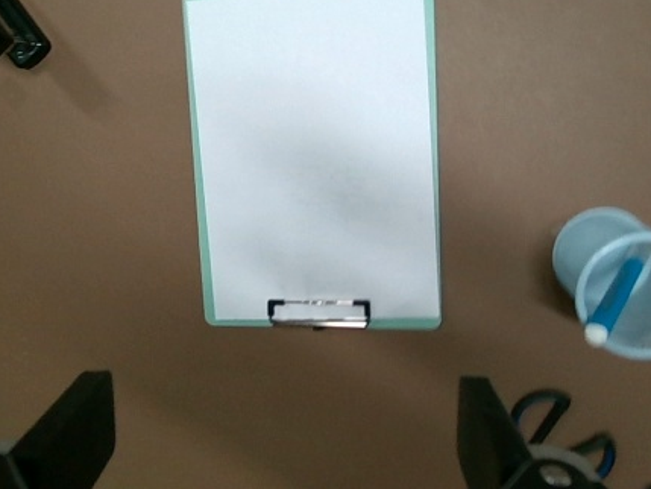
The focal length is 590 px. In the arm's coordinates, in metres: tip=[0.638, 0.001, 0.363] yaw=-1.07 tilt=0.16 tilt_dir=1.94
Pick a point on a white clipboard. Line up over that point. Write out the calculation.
White clipboard: at (314, 143)
Going straight down, the gripper lands at: (379, 204)
Gap right in the picture ≈ -0.057 m
Gap up in the picture ≈ 0.054 m
Picture right, in the arm's axes = (cos(yaw), sin(yaw)) = (cos(-1.07), sin(-1.07)) = (0.480, -0.877)
Picture up, in the arm's axes = (-sin(yaw), cos(yaw)) = (0.877, 0.480)
Move = gap right * picture right + gap up * picture up = -0.057 * (0.480, -0.877) + 0.054 * (0.877, 0.480) = (0.020, 0.076) m
Goal = tip + move = (0.638, 0.001) + (0.020, 0.076) = (0.658, 0.077) m
Distance to move = sqrt(0.020^2 + 0.076^2) = 0.079 m
Lined up before the move (within 0.02 m)? 0.079 >= 0.02, so no
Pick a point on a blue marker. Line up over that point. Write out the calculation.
Blue marker: at (618, 298)
Going straight down, the gripper lands at: (379, 204)
Gap right in the picture ≈ 0.177 m
Gap up in the picture ≈ -0.055 m
Picture right, in the arm's axes = (cos(yaw), sin(yaw)) = (cos(-1.07), sin(-1.07)) = (0.480, -0.877)
Picture up, in the arm's axes = (-sin(yaw), cos(yaw)) = (0.877, 0.480)
Move = gap right * picture right + gap up * picture up = 0.177 * (0.480, -0.877) + (-0.055) * (0.877, 0.480) = (0.037, -0.182) m
Goal = tip + move = (0.638, 0.001) + (0.037, -0.182) = (0.675, -0.181) m
Distance to move = sqrt(0.037^2 + (-0.182)^2) = 0.186 m
Lined up before the move (within 0.02 m)? 0.186 >= 0.02, so no
